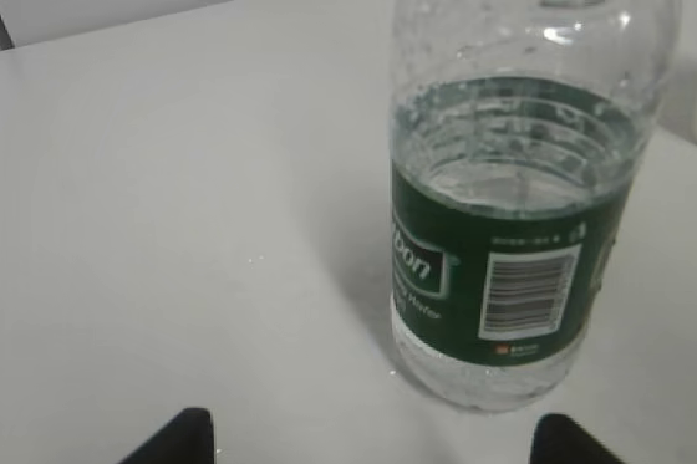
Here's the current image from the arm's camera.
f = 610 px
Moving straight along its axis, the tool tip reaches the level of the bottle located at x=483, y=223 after 2.1 centimetres.
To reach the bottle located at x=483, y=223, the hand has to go right.
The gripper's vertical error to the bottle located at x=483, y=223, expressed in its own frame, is 3.8 centimetres up.
